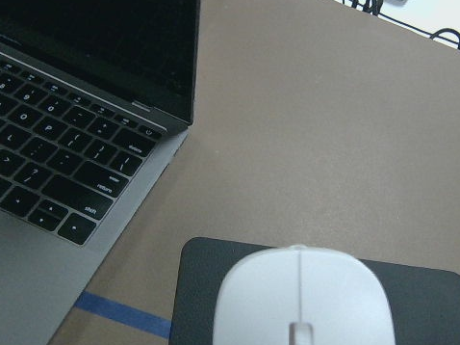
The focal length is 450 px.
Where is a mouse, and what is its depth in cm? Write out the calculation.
Position in the image: (304, 324)
Opposite edges: (214, 320), (392, 320)
Size in the image = 392 − 214 = 178 px
Physical size ≈ 4.9 cm
Distance = focal length × physical size / size in the image = 450 × 4.9 / 178 = 12.4 cm
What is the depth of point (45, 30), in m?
0.308
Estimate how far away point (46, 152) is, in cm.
29.4
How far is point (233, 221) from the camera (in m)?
0.308
